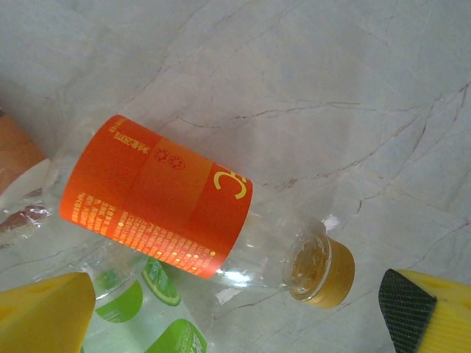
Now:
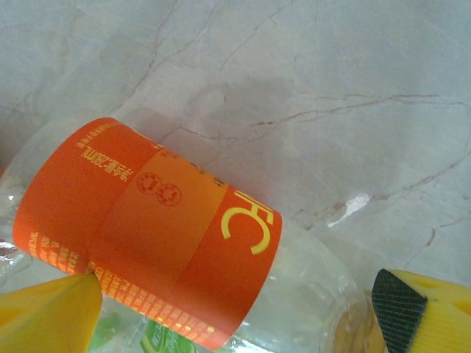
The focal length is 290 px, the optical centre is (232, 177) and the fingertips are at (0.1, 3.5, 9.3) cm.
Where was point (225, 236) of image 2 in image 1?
[217, 187]
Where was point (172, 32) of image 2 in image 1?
[176, 49]
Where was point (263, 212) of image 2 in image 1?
[239, 176]
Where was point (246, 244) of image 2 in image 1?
[232, 192]
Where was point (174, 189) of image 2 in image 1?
[180, 159]
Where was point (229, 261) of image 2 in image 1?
[222, 203]
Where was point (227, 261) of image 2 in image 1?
[221, 203]
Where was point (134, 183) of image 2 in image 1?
[152, 155]
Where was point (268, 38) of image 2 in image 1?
[245, 57]
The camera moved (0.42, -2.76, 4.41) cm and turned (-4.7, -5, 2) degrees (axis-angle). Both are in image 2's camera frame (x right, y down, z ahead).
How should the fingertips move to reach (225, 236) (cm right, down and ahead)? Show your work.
Match in image 1: (217, 187)
Lens distortion: small
Corrected for the turn = (217, 187) rotated by (4.7, 5, -2) degrees = (242, 163)
Shift in y = 163 - 236 = -73 px
Pixels from centre = 163 - 177 = -14 px
Depth = (focal length · move down - pixels from centre · move ahead) / shift = (290 · (-2.76) - (-14) · 4.41) / (-73) = (-800.4 - (-61.74)) / (-73) = -738.66 / (-73) = 10.1 cm
Right of the camera = (x - centre x) · depth / focal length = (225 - 232) · 10.1 / 290 = -0.2 cm
Down from the camera = (y - centre y) · depth / focal length = (236 - 177) · 10.1 / 290 = 2.1 cm
Offset = (right, down, depth) - fingertips = (-0.2, 2.1, 10.1) - (0.1, 3.5, 9.3) = (-0.3, -1.4, 0.8) cm
Between the fingers? maybe
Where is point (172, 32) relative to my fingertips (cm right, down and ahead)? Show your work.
Match in image 1: (176, 49)
Lens distortion: small
Corrected for the turn = (176, 49) rotated by (4.7, 5, -2) degrees = (195, 23)
Shift in x = 195 - 172 = 23 px
Pixels from centre = 195 - 232 = -37 px
Depth = (focal length · move right - pixels from centre · move ahead) / shift = (290 · 0.42 - (-37) · 4.41) / 23 = (121.8 - (-163.17)) / 23 = 284.97 / 23 = 12.4 cm
Right of the camera = (x - centre x) · depth / focal length = (172 - 232) · 12.4 / 290 = -2.6 cm
Down from the camera = (y - centre y) · depth / focal length = (32 - 177) · 12.4 / 290 = -6.2 cm
Offset = (right, down, depth) - fingertips = (-2.6, -6.2, 12.4) - (0.1, 3.5, 9.3) = (-2.7, -9.7, 3.1) cm
Between the fingers? no
